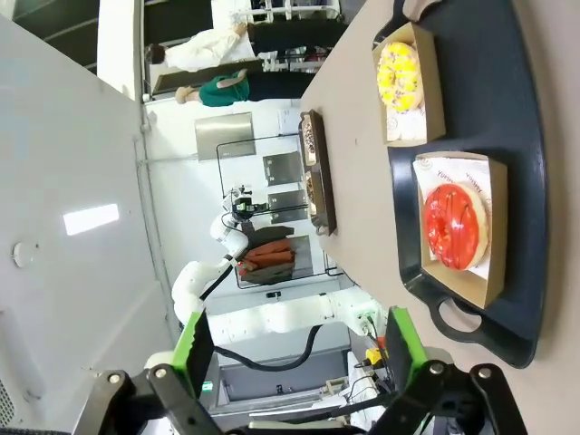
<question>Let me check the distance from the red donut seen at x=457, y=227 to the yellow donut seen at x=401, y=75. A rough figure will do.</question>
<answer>20 cm.</answer>
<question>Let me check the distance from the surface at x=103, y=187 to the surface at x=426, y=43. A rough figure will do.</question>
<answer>335 cm.</answer>
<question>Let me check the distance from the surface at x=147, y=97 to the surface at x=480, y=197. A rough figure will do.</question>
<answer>499 cm.</answer>
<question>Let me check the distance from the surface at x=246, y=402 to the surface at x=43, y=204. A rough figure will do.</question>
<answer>367 cm.</answer>
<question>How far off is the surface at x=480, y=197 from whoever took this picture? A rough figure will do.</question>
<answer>29 cm.</answer>
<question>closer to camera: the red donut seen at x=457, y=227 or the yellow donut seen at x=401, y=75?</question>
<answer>The red donut.</answer>
